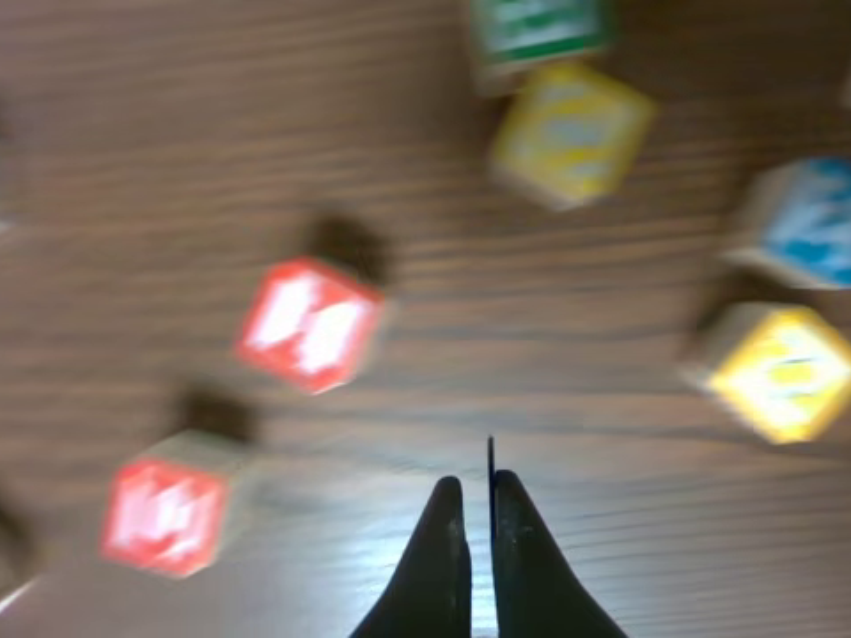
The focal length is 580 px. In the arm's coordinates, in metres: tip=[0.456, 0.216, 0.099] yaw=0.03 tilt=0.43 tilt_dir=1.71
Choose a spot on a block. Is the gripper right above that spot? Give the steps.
Block: pixel (573, 130)
Going straight down, the gripper lands at: (479, 416)
Error right in the picture ≈ 0.027 m
Error up in the picture ≈ 0.087 m
Picture right, in the arm's axes = (cos(yaw), sin(yaw)) = (cos(0.03), sin(0.03)) = (1.000, 0.030)
Picture up, in the arm's axes = (-sin(yaw), cos(yaw)) = (-0.030, 1.000)
Move = error right · picture right + error up · picture up = 0.027 · (1.000, 0.030) + 0.087 · (-0.030, 1.000) = (0.024, 0.088) m
New position = tip + move = (0.456, 0.216) + (0.024, 0.088) = (0.480, 0.304) m
Distance to move = √(0.024² + 0.088²) = 0.091 m
Lined up (within 0.02 m)? 0.091 ≥ 0.02, so no
